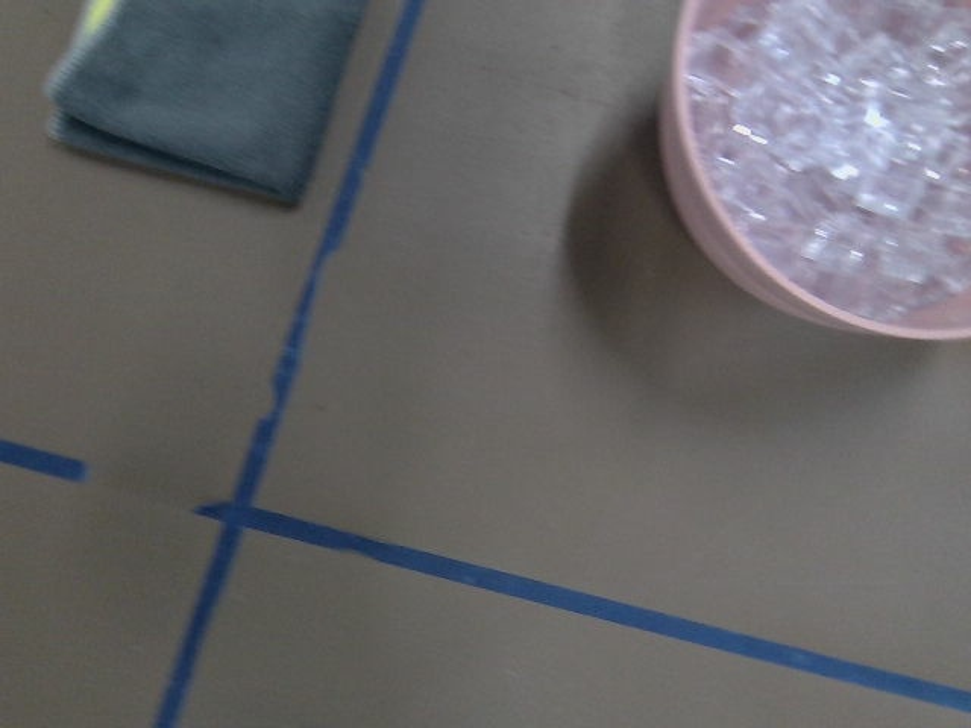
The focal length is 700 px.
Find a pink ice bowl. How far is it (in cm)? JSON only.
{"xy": [829, 144], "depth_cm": 32.9}
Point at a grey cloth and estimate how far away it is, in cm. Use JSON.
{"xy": [213, 82], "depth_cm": 32.7}
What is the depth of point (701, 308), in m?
0.352
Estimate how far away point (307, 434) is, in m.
0.323
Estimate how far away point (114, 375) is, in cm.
31.4
